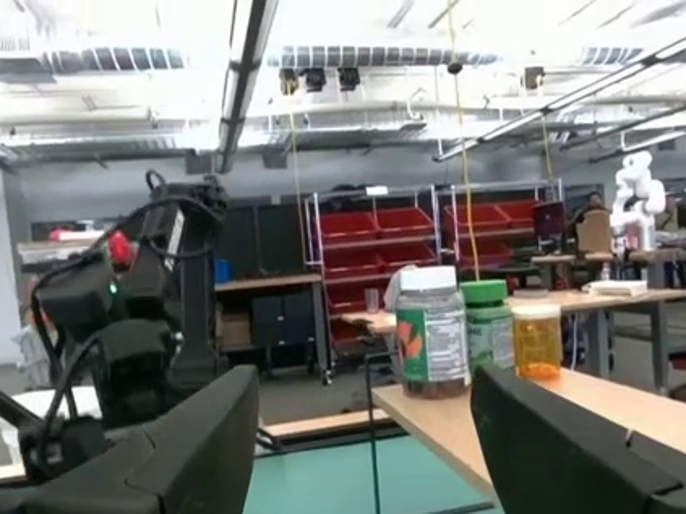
Operator: how far to the green-and-orange label from the fingertips
Reply in plain English.
Robot: Distance is 358 mm.
